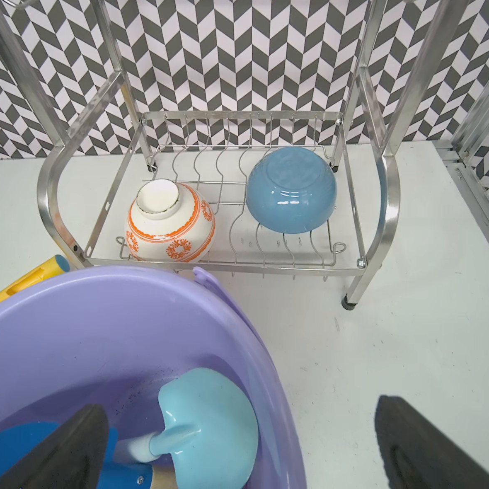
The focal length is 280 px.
**Pick the one farther from the gripper's fingertips: the blue dish seen at <290, 180> or the orange-patterned bowl seen at <171, 228>?**
the blue dish

**Would the bucket seen at <96, 336> require a move to the left to line up with the stationary gripper?**
no

**To reach the bucket seen at <96, 336>, which vertical direction in the picture must the orange-patterned bowl seen at <171, 228> travel?**
down

**Is the blue dish seen at <290, 180> supposed to come closer to the camera or go farther from the camera to get to the bucket seen at <96, 336>?**
closer

